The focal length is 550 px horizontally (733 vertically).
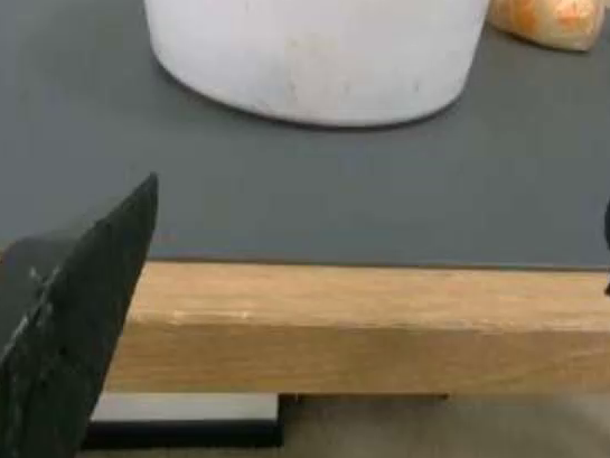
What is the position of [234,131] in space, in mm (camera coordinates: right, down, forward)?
(-34, -36, 269)

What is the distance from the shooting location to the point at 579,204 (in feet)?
0.815

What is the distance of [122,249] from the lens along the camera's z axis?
10.9cm

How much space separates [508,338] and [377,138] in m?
0.117

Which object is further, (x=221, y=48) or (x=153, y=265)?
(x=221, y=48)

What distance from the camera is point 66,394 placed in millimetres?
89

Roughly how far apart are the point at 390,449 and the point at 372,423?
0.061 metres

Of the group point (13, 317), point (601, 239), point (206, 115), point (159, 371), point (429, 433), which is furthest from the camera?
point (429, 433)

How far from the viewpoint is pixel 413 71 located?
27.2 centimetres

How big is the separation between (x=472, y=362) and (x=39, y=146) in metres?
0.193

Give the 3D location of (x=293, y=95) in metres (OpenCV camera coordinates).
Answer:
(-0.005, -0.049, 0.266)

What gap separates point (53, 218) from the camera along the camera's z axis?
8.10 inches

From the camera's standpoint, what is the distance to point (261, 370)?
18.5 centimetres

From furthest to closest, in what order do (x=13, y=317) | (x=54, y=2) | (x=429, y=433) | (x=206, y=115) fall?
1. (x=429, y=433)
2. (x=54, y=2)
3. (x=206, y=115)
4. (x=13, y=317)

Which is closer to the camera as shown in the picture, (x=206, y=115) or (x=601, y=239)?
(x=601, y=239)

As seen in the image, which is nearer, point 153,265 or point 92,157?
point 153,265

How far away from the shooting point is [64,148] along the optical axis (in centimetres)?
24.2

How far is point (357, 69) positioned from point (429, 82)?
4.4 centimetres

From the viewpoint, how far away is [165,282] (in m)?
0.188

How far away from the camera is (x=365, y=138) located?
277 mm

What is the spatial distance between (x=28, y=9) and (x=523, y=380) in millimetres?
352

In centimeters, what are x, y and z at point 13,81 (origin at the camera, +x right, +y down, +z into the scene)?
(-15.0, -5.8, 28.7)

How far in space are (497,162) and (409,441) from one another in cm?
98.3
